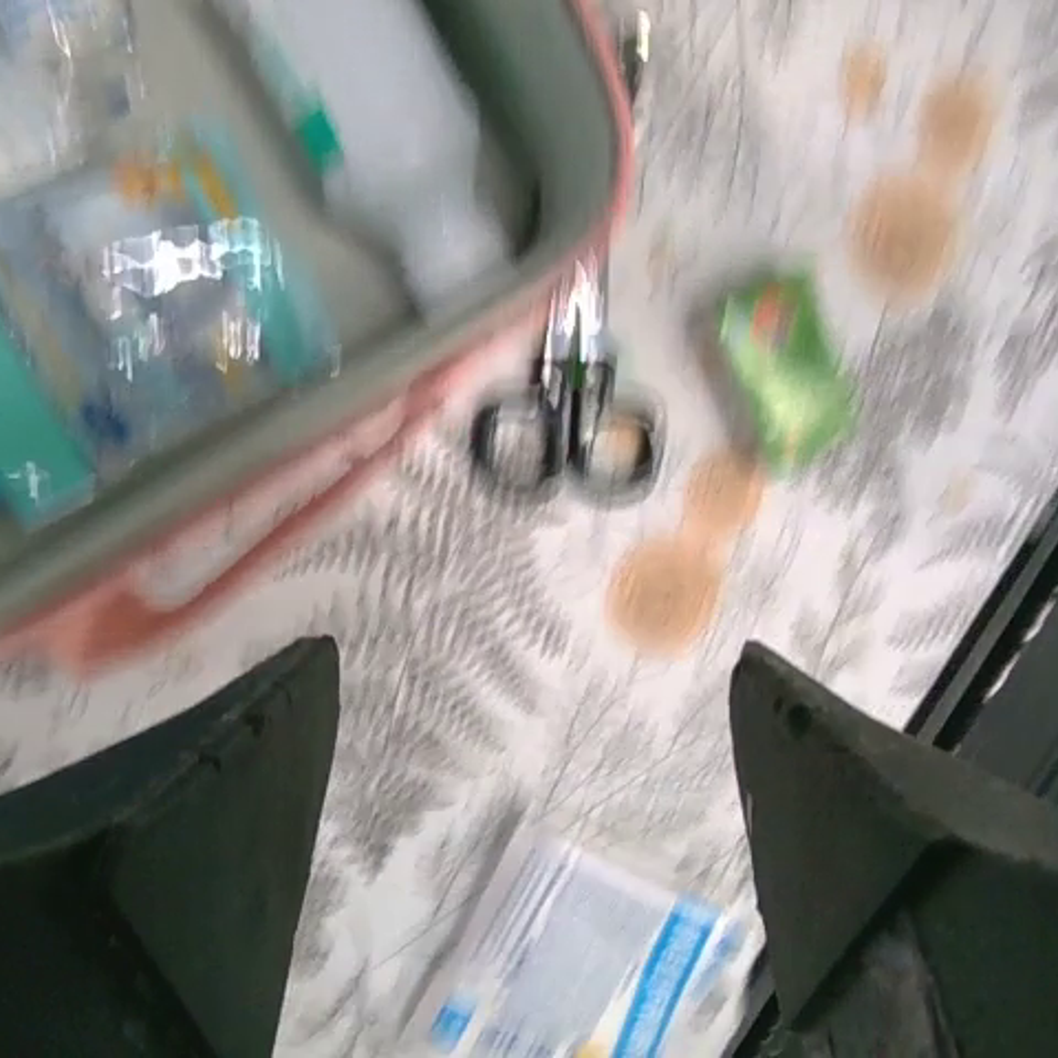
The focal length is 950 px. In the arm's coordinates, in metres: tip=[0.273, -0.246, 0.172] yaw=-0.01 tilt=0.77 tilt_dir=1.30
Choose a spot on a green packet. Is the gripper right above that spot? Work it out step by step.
Green packet: at (794, 386)
Going straight down, the gripper lands at: (412, 528)
Offset right in the picture ≈ 0.121 m
Offset up in the picture ≈ 0.046 m
Picture right, in the arm's axes = (cos(yaw), sin(yaw)) = (cos(-0.01), sin(-0.01)) = (1.000, -0.010)
Picture up, in the arm's axes = (-sin(yaw), cos(yaw)) = (0.010, 1.000)
Move = offset right · picture right + offset up · picture up = 0.121 · (1.000, -0.010) + 0.046 · (0.010, 1.000) = (0.121, 0.045) m
Goal = tip + move = (0.273, -0.246) + (0.121, 0.045) = (0.394, -0.201) m
Length of the move = √(0.121² + 0.045²) = 0.129 m
Lined up (within 0.02 m)? 0.129 ≥ 0.02, so no
